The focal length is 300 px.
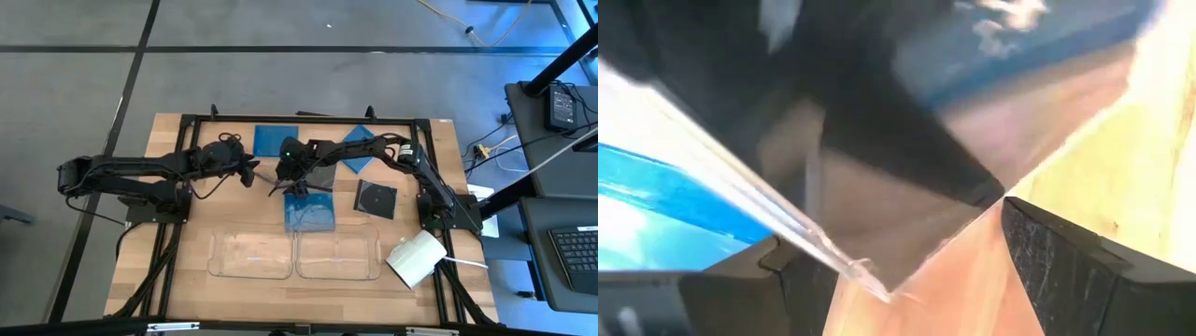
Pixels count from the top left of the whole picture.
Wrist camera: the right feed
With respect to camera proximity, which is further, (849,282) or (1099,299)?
(849,282)

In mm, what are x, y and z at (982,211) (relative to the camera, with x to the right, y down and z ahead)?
(31, 15, 112)

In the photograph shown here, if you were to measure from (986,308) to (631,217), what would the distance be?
13.4cm

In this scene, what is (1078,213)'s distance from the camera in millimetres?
109

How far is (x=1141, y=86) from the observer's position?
0.396 ft

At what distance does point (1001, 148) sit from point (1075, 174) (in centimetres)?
2.9

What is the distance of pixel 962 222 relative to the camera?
0.363ft

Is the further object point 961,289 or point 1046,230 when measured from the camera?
point 961,289

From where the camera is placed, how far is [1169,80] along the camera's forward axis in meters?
0.121

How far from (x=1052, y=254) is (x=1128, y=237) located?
0.165 ft

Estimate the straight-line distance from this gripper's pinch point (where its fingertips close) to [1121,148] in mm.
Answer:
80

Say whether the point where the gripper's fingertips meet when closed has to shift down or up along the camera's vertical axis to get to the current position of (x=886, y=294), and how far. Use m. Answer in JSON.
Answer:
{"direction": "down", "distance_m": 0.024}

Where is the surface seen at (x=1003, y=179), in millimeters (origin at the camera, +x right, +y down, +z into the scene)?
(40, 4, 114)

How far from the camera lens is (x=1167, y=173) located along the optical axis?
0.111 metres

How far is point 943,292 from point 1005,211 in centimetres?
3.5

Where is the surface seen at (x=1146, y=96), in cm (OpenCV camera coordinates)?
(9.9, -2.9, 12.0)

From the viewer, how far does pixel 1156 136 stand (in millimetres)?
115

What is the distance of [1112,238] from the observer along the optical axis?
0.106 m

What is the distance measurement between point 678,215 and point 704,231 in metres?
0.013

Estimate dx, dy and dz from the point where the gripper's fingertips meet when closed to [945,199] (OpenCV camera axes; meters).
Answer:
(0.007, -0.008, 0.002)

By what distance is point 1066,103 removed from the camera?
0.120 meters

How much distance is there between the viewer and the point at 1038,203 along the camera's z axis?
11.1 centimetres

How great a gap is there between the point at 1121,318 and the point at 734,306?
69mm

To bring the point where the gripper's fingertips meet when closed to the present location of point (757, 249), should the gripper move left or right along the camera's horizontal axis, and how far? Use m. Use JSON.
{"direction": "left", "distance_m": 0.043}

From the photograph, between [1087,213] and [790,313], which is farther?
[1087,213]
